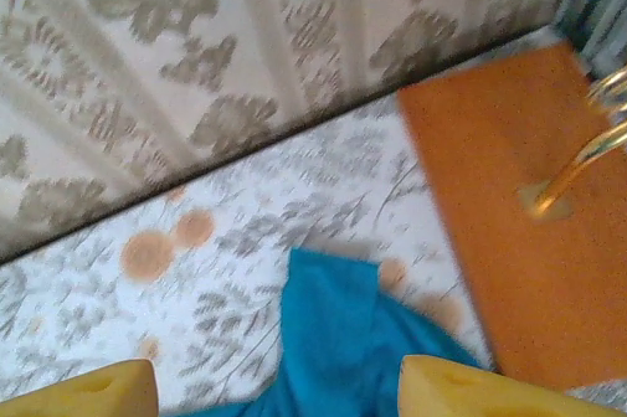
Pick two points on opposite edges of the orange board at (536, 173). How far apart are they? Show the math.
Real span: about 21.3 cm
Endpoints: (494, 60), (612, 379)
Apparent span = sqrt((612 - 494)^2 + (379 - 60)^2) = 340 px
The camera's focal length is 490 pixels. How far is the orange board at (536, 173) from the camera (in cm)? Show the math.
Depth = focal length * real span / apparent span = 490 * 21.3 / 340 = 30.7 cm
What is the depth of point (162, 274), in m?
0.349
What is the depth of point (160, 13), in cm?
24.8
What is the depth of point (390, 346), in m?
0.291
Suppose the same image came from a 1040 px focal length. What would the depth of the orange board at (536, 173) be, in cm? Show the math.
Depth = focal length * real span / apparent span = 1040 * 21.3 / 340 = 65.2 cm
